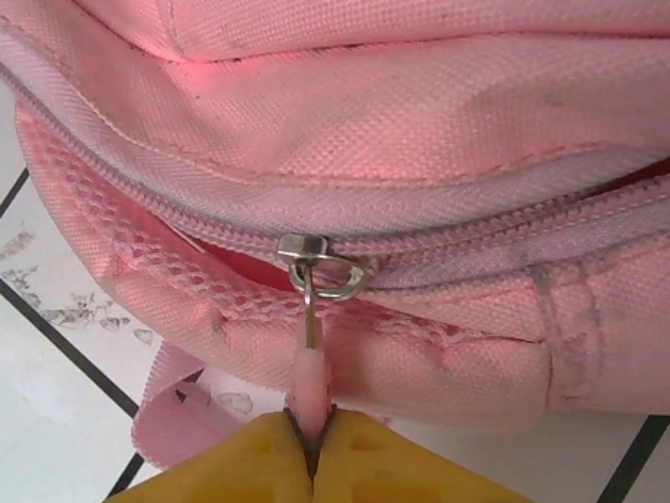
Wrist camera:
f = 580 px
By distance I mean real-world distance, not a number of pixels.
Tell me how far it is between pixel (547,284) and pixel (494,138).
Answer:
approx 2.5 centimeters
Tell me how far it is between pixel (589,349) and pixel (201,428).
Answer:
approx 10.2 centimeters
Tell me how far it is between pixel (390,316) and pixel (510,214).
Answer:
approx 2.8 centimeters
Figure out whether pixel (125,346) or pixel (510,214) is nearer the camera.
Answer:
Pixel (510,214).
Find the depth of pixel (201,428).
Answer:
About 15.2 centimeters.
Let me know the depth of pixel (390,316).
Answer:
Close to 10.0 centimeters.
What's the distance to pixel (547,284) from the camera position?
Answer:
About 8.7 centimeters.
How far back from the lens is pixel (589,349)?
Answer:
The depth is 9.1 centimeters.
